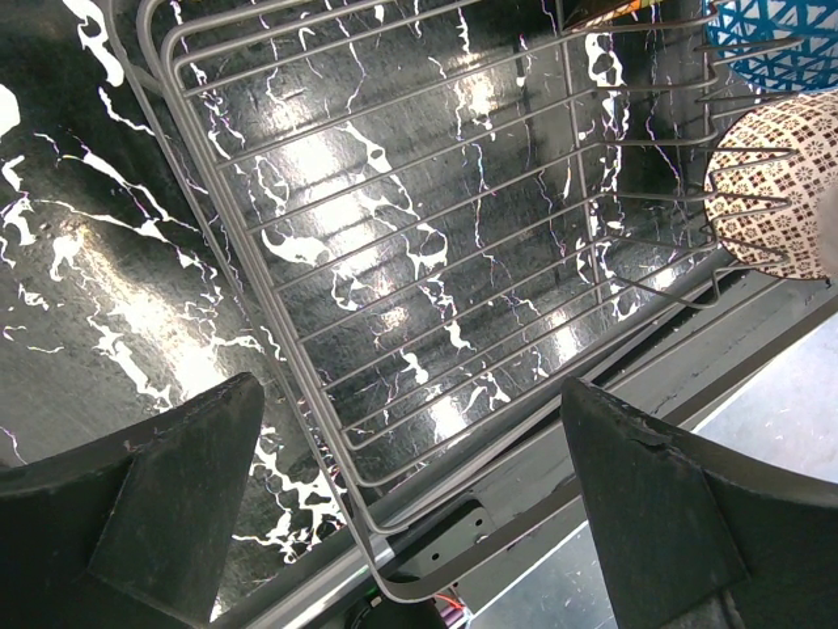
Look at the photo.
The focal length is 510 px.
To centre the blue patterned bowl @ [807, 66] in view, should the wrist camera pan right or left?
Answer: Right.
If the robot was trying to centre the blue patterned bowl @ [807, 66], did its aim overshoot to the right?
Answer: No.
